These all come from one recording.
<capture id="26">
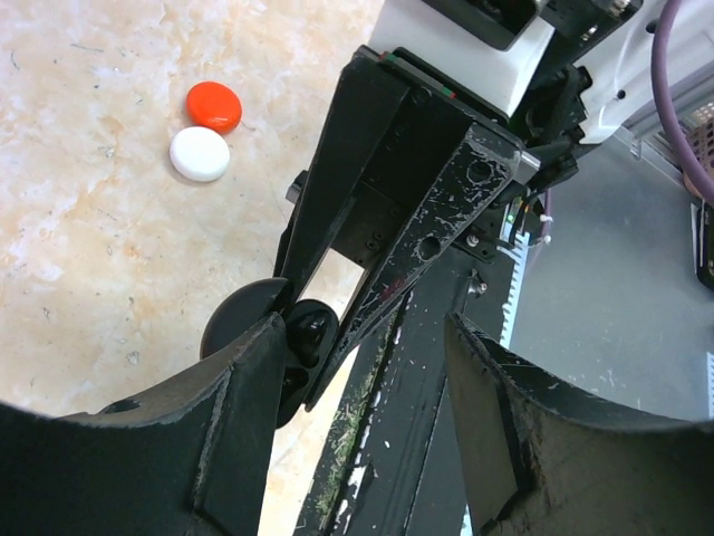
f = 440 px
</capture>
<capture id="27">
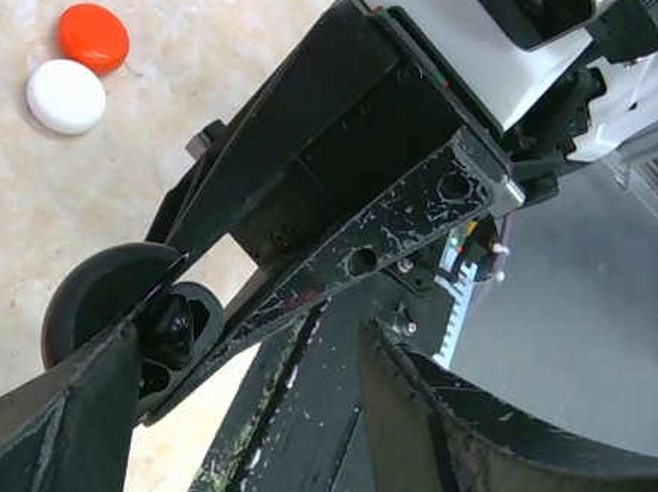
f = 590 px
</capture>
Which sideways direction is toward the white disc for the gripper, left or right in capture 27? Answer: left
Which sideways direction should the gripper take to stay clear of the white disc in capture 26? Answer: right
